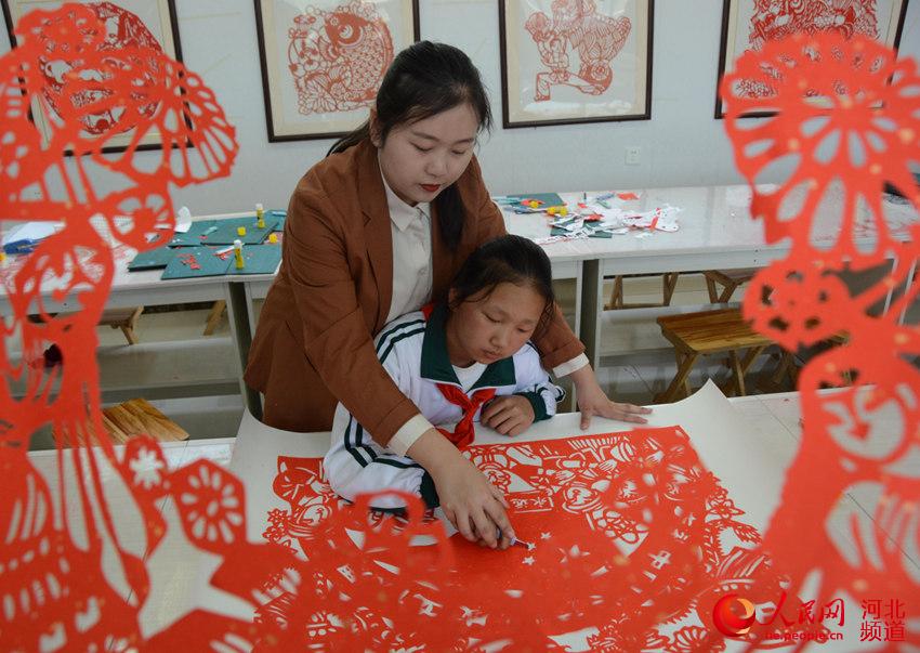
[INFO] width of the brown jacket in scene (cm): 59
